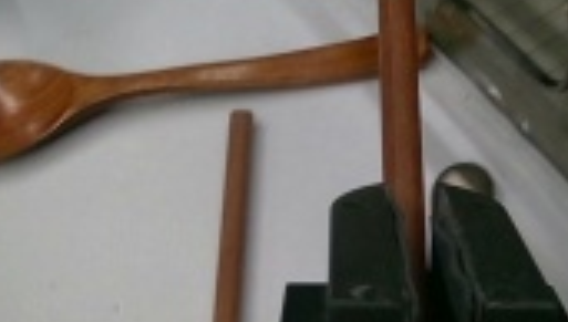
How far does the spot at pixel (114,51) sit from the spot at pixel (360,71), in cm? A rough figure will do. 9 centimetres
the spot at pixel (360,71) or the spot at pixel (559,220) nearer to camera the spot at pixel (559,220)
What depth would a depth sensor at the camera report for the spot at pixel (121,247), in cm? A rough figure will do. 22 centimetres
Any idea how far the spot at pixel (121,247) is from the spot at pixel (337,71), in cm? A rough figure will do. 9 centimetres
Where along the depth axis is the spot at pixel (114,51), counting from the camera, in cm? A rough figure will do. 27 centimetres
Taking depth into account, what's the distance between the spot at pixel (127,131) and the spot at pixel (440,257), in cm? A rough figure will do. 17 centimetres
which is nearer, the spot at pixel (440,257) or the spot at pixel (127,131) the spot at pixel (440,257)
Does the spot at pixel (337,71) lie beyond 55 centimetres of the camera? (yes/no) no
